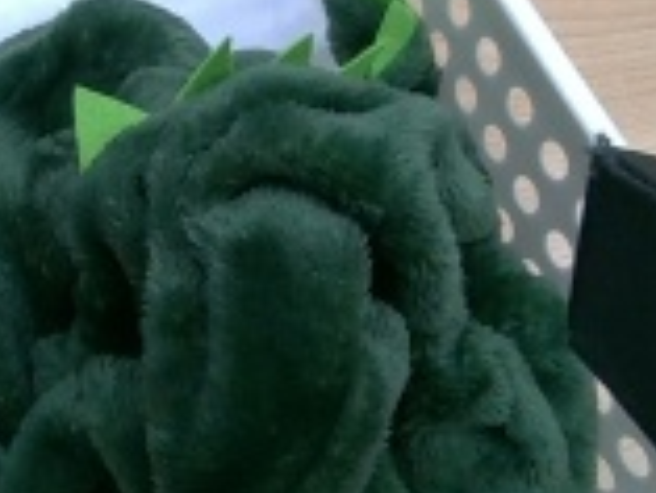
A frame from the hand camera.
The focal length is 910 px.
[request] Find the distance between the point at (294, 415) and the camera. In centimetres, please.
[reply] 13.9
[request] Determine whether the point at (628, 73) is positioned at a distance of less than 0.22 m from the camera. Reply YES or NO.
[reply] NO
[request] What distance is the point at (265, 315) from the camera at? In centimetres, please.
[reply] 13.9
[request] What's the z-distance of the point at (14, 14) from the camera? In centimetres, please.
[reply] 26.1
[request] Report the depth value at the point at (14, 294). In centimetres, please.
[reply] 18.9
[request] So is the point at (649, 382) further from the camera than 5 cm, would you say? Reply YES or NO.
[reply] YES
